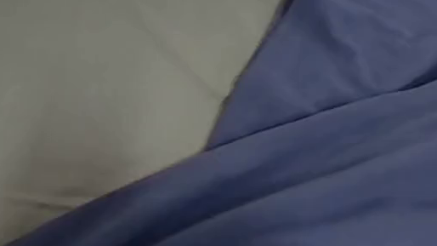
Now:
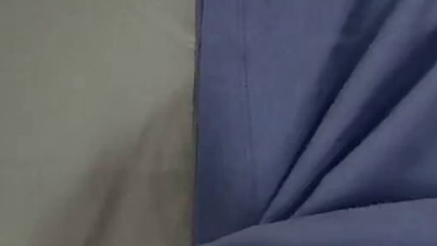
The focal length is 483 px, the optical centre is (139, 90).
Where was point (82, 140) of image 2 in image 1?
[118, 184]
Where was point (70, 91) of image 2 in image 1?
[106, 131]
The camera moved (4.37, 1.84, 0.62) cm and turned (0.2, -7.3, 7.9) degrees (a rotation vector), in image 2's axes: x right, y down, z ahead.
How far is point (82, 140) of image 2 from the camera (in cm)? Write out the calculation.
Match in image 1: (118, 184)
Lens distortion: small
Without the rotation = (118, 184) rotated by (-0.2, 7.3, -7.9) degrees = (193, 184)
Shift in x = 193 - 82 = 111 px
Pixels from centre = 193 - 139 = 54 px
Depth = (focal length · move right - pixels from centre · move ahead) / shift = (483 · 4.37 - 54 · 0.62) / 111 = (2110.71 - 33.48) / 111 = 2077.23 / 111 = 18.7 cm
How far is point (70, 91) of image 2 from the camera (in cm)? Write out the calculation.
Match in image 1: (106, 131)
Lens distortion: small
Without the rotation = (106, 131) rotated by (-0.2, 7.3, -7.9) degrees = (174, 133)
Shift in x = 174 - 70 = 104 px
Pixels from centre = 174 - 139 = 35 px
Depth = (focal length · move right - pixels from centre · move ahead) / shift = (483 · 4.37 - 35 · 0.62) / 104 = (2110.71 - 21.7) / 104 = 2089.01 / 104 = 20.1 cm
